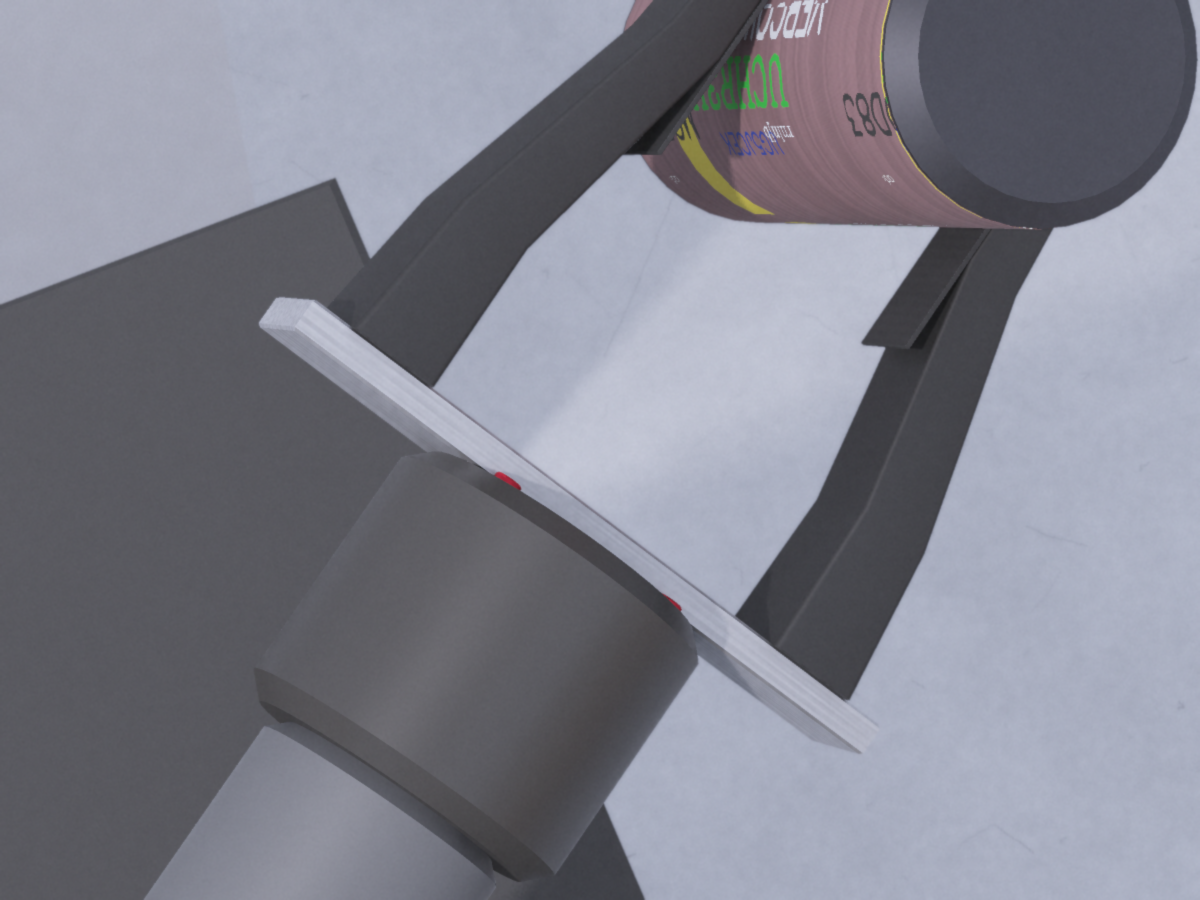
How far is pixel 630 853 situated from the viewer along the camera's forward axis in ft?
5.578

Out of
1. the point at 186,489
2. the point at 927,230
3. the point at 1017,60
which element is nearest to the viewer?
the point at 1017,60

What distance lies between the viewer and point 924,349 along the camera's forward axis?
33.22 inches

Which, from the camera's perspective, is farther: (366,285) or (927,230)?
(927,230)

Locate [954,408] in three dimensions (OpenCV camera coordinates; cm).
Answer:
(5.9, -0.7, 84.2)

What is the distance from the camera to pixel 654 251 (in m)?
1.776

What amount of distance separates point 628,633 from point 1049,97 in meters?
0.108

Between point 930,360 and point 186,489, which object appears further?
point 186,489

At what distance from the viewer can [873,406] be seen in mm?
853

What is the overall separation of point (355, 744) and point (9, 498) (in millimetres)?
208

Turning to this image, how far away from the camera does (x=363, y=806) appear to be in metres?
0.802

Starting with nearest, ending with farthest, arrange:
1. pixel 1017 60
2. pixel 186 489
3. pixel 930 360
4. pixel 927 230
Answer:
1. pixel 1017 60
2. pixel 930 360
3. pixel 186 489
4. pixel 927 230

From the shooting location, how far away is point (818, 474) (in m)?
1.747

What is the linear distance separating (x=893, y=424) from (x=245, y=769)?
0.122 m

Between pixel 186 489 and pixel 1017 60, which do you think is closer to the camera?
pixel 1017 60

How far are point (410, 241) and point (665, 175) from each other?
0.292 ft

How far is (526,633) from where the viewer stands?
2.627ft

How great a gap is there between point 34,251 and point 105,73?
91 mm

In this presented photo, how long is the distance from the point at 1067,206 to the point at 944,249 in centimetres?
6.8

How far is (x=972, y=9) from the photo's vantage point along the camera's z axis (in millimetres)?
779

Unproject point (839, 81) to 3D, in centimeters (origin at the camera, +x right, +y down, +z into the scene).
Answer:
(3.8, -5.8, 79.7)

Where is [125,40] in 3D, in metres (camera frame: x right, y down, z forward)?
(-0.116, -0.100, 1.236)

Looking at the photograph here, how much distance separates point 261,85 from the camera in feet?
5.905
